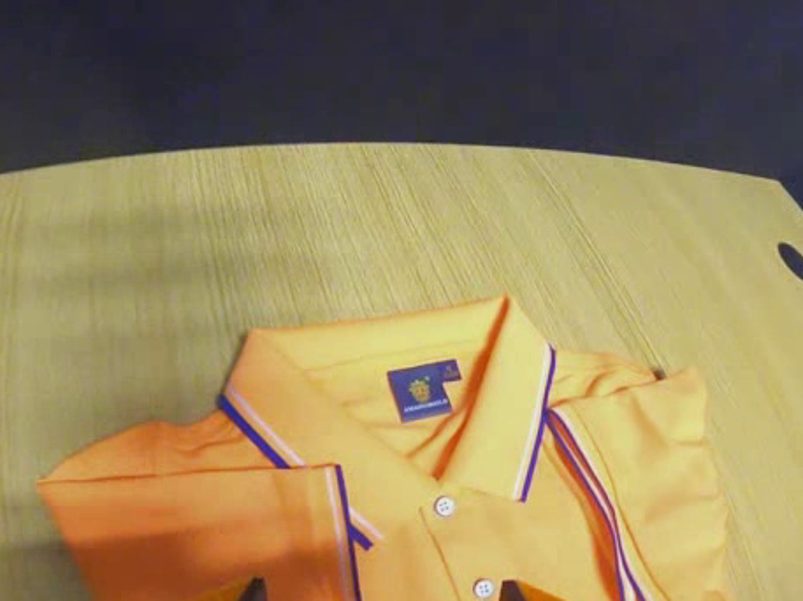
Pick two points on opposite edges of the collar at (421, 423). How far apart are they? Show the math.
True span ~ 14.3 cm
Opposite edges: (257, 445), (545, 407)
Span in pixels = sqrt((545 - 257)**2 + (445 - 407)**2) = 290 px
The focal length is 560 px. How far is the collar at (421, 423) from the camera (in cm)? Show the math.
Distance = focal length * true span / span in pixels = 560 * 14.3 / 290 = 27.6 cm
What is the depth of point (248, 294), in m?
0.293
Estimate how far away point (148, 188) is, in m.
0.309
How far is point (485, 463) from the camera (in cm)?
25.9
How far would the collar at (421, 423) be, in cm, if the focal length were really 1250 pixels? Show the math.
Distance = focal length * true span / span in pixels = 1250 * 14.3 / 290 = 61.6 cm
